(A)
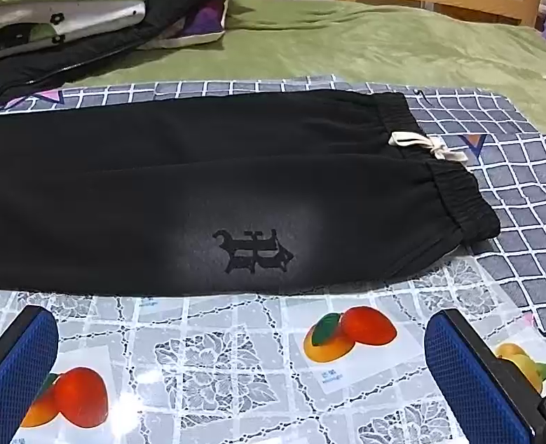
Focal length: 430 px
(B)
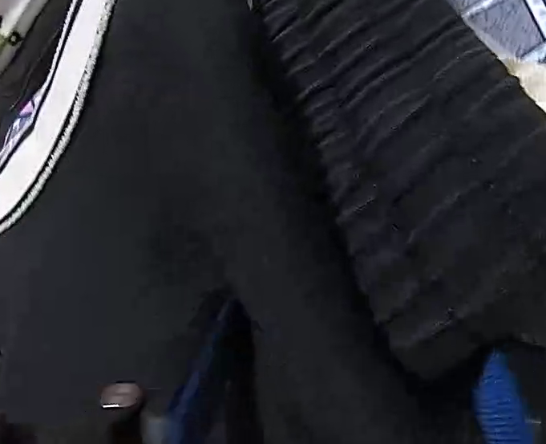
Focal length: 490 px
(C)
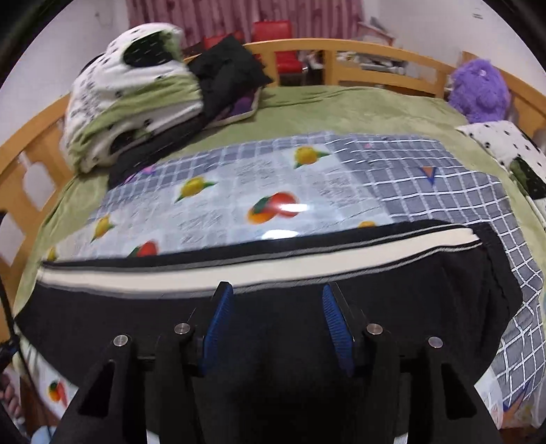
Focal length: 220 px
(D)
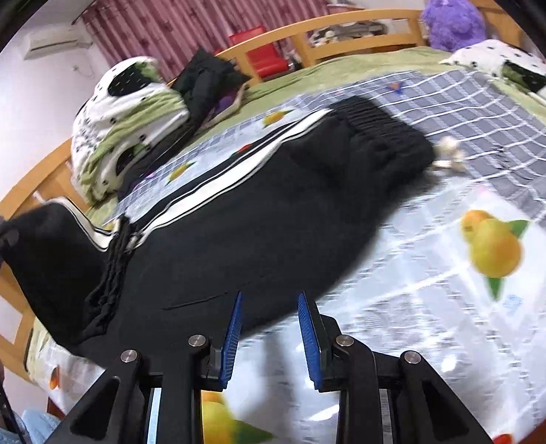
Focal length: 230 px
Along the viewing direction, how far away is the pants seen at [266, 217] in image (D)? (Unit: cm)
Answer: 21.9 cm.
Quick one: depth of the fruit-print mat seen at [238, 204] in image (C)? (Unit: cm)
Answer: 36.0 cm.
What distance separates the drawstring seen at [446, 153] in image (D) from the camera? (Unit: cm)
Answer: 16.2 cm.
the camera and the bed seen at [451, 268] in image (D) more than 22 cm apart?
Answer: No.
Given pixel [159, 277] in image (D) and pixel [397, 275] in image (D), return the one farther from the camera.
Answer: Pixel [159, 277] in image (D).
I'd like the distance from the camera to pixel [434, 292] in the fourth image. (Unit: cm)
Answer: 11.5 cm.
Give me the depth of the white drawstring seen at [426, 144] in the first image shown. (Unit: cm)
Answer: 51.7 cm.
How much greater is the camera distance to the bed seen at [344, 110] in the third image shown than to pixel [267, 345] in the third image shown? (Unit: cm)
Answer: 43.5 cm.
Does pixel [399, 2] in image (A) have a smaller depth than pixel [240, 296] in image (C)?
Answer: No.
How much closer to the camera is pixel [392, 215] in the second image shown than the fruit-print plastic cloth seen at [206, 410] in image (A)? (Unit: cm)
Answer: 20.4 cm.
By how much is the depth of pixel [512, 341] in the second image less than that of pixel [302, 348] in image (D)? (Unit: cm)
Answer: 4.0 cm.
